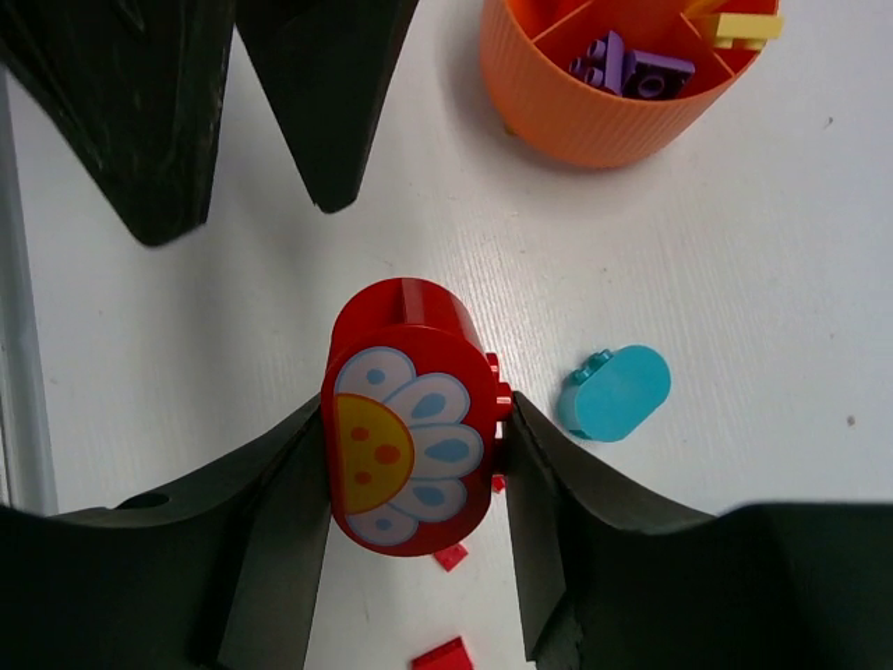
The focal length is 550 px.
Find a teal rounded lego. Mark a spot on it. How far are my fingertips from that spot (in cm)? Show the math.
Where the fingertips would meet: pixel (423, 404), depth ≈ 14.9 cm
Teal rounded lego: pixel (616, 391), depth ≈ 30.6 cm
Forward = object depth - fingertip depth = 30.6 - 14.9 = 15.7 cm
Right of the fingertips ≈ 10.1 cm
Down from the fingertips ≈ 1.0 cm
Straight-line distance = √(forward² + right² + down²) = √(15.7² + 10.1² + 1.0²) = 18.7 cm
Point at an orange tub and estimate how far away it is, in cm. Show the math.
Location: (578, 124)
Edges: (486, 83), (731, 83)
Size in pixels = 731 - 486 = 245 px
Actual size ≈ 13.1 cm
Distance from the camera = focal length · actual size / size in pixels = 550 · 13.1 / 245 = 29.4 cm
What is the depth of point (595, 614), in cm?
6.3
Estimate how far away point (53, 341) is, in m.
0.314
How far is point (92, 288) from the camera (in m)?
0.320
